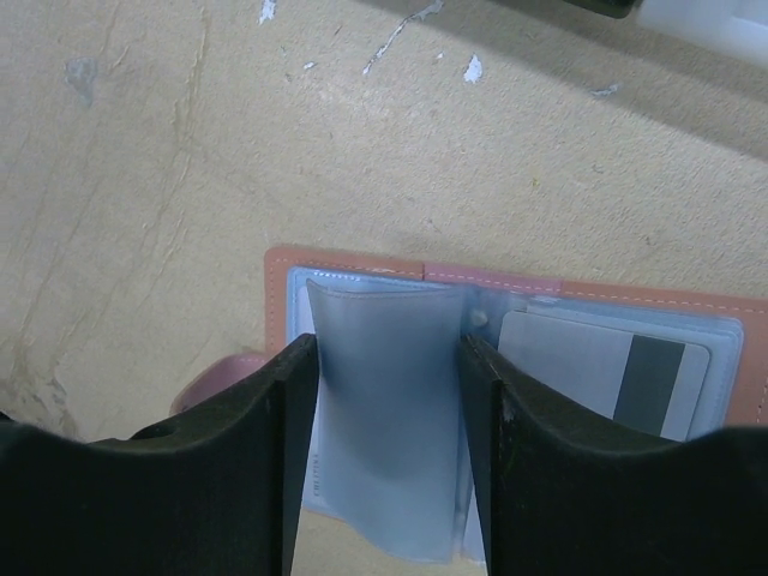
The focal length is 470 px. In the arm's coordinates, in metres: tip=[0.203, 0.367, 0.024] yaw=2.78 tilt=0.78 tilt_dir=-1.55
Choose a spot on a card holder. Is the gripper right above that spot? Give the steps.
Card holder: at (388, 471)
Spot straight below the gripper: (388, 344)
Gap right in the picture ≈ 0.000 m
Gap up in the picture ≈ -0.045 m
Picture right, in the arm's axes = (cos(yaw), sin(yaw)) = (cos(2.78), sin(2.78)) = (-0.935, 0.354)
Picture up, in the arm's axes = (-sin(yaw), cos(yaw)) = (-0.354, -0.935)
Move = gap right * picture right + gap up * picture up = 0.000 * (-0.935, 0.354) + (-0.045) * (-0.354, -0.935) = (0.016, 0.042) m
Goal = tip + move = (0.203, 0.367) + (0.016, 0.042) = (0.219, 0.409) m
Distance to move = sqrt(0.016^2 + 0.042^2) = 0.045 m
Lined up (within 0.02 m)? 0.045 >= 0.02, so no
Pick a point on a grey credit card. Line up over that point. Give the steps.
Grey credit card: at (641, 381)
Spot straight below the gripper: (388, 344)
Gap right in the picture ≈ 0.076 m
Gap up in the picture ≈ -0.008 m
Picture right, in the arm's axes = (cos(yaw), sin(yaw)) = (cos(2.78), sin(2.78)) = (-0.935, 0.354)
Picture up, in the arm's axes = (-sin(yaw), cos(yaw)) = (-0.354, -0.935)
Move = gap right * picture right + gap up * picture up = 0.076 * (-0.935, 0.354) + (-0.008) * (-0.354, -0.935) = (-0.068, 0.034) m
Goal = tip + move = (0.203, 0.367) + (-0.068, 0.034) = (0.135, 0.401) m
Distance to move = sqrt((-0.068)^2 + 0.034^2) = 0.076 m
Lined up before the move (within 0.02 m)? 0.076 >= 0.02, so no
